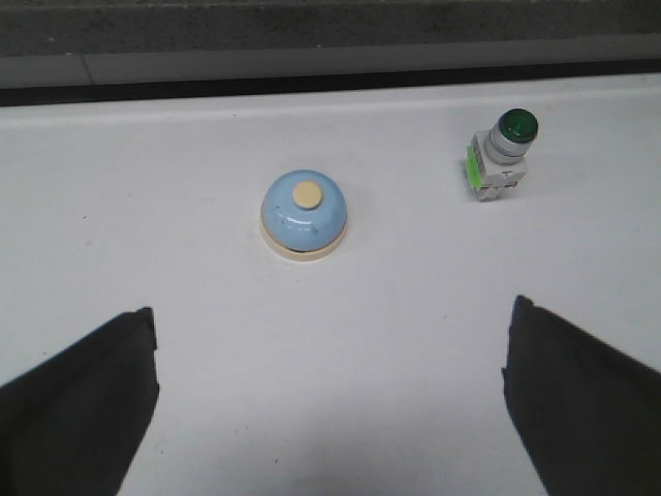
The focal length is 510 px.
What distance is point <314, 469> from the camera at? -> 30.3 centimeters.
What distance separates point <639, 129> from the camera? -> 43.7 centimeters.
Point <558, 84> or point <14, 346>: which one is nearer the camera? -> Point <14, 346>.
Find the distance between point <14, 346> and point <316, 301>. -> 18.9 centimeters.
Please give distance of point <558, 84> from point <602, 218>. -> 13.1 centimeters.
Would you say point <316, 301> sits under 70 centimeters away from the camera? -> Yes.
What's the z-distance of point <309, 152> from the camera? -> 39.7 centimeters.
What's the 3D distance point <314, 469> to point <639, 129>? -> 38.0 centimeters.
